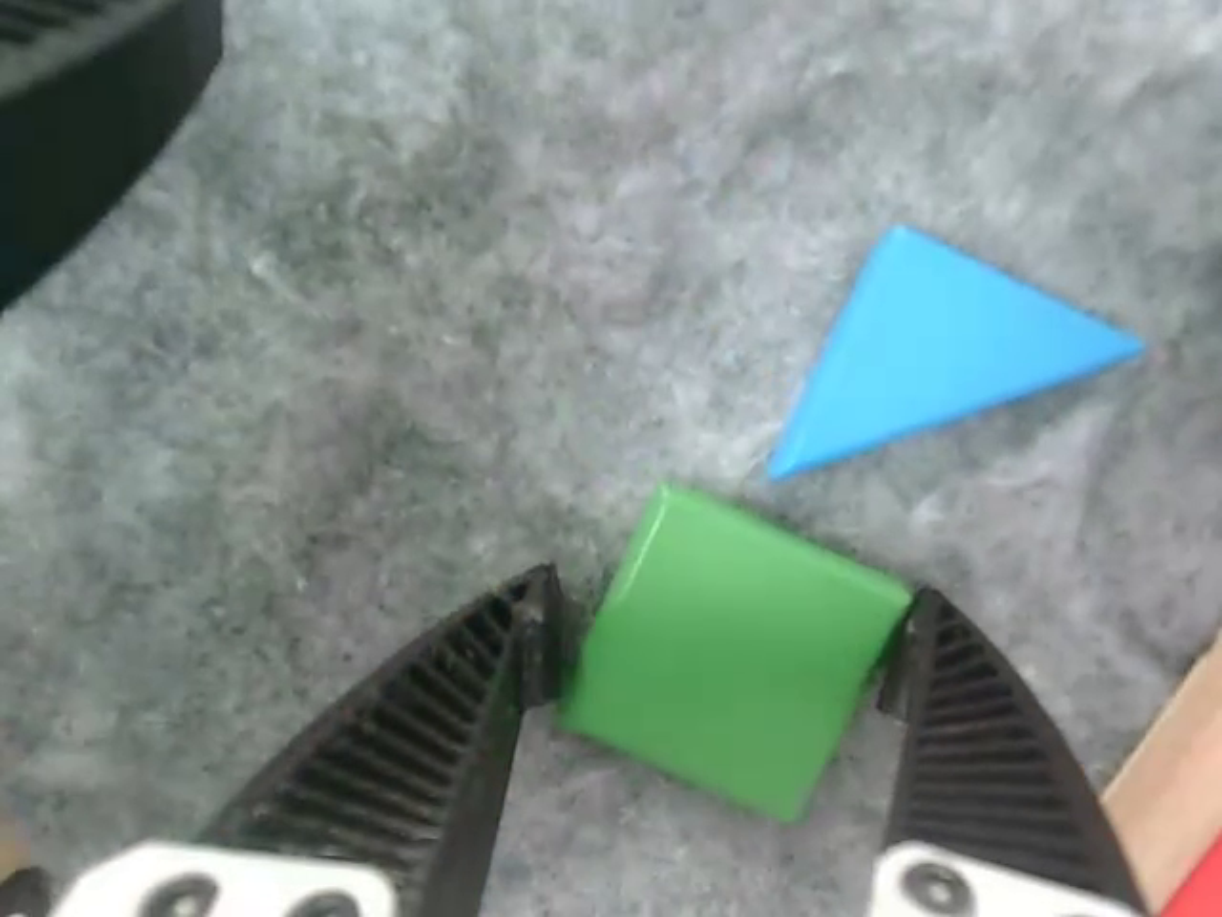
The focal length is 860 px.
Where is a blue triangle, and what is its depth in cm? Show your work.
Pixel: (938, 346)
Opposite edges: (893, 227), (958, 417)
Span in the image = sqrt((958 - 893)**2 + (417 - 227)**2) = 201 px
Physical span ~ 2.6 cm
Distance = focal length * physical span / span in the image = 860 * 2.6 / 201 = 11.1 cm
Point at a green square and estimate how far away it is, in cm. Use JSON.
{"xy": [737, 648], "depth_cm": 11.8}
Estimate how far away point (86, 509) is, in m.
0.132
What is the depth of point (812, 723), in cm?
11.8
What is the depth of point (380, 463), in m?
0.127
